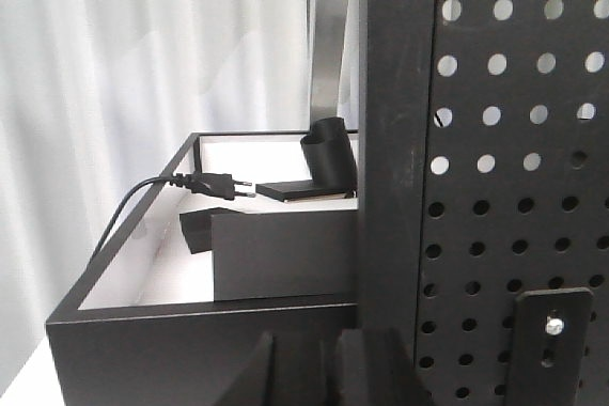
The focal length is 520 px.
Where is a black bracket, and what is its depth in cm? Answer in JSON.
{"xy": [547, 374], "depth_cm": 20.6}
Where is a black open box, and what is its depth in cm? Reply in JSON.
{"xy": [202, 310], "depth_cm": 22.6}
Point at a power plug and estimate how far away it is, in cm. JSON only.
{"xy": [213, 185], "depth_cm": 40.8}
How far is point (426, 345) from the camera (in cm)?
20.0
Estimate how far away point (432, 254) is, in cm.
18.8
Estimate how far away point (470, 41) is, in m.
0.161
